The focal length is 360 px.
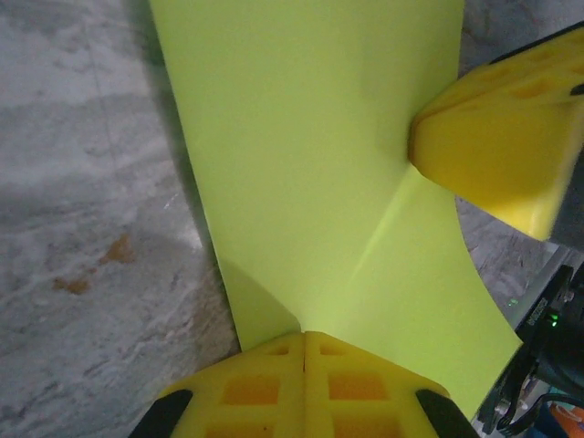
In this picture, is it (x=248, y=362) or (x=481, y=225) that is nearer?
(x=248, y=362)

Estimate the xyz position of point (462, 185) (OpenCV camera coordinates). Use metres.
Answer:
(0.043, -0.009, 0.094)

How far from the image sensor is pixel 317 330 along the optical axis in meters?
0.10

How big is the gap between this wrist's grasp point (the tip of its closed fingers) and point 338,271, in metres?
0.02

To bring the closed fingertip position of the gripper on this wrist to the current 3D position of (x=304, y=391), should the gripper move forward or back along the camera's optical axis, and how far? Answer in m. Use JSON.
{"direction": "back", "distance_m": 0.030}

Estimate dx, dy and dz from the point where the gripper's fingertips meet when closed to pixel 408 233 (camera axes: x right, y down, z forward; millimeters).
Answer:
(35, -31, 23)

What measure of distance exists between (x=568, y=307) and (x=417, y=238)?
0.33 meters

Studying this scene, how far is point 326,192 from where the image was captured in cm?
8.4

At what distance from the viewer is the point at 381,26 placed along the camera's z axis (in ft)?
0.27

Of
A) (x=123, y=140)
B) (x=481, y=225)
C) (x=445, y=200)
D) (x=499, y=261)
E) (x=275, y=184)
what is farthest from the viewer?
(x=499, y=261)

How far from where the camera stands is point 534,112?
76 mm

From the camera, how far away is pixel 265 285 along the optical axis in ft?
0.26

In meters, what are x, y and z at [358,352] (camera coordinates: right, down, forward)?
(0.013, 0.029, 0.078)

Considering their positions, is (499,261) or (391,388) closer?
(391,388)

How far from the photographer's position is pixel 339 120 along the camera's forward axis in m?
0.08

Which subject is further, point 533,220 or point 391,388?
point 533,220

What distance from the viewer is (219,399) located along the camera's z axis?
6.2cm

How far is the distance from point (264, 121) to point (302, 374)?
1.91 inches

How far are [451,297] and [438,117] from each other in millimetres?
94

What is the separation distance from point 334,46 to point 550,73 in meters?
0.06

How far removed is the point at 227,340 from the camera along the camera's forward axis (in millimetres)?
76

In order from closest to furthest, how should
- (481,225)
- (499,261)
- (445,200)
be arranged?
(445,200), (481,225), (499,261)

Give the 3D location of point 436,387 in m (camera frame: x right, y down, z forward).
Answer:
(0.025, 0.030, 0.064)

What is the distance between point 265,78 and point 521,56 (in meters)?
0.09

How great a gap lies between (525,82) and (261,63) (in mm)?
69

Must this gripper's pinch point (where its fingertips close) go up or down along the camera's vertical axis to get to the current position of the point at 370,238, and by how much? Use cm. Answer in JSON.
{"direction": "up", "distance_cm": 3.0}

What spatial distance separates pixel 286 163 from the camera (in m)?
0.07
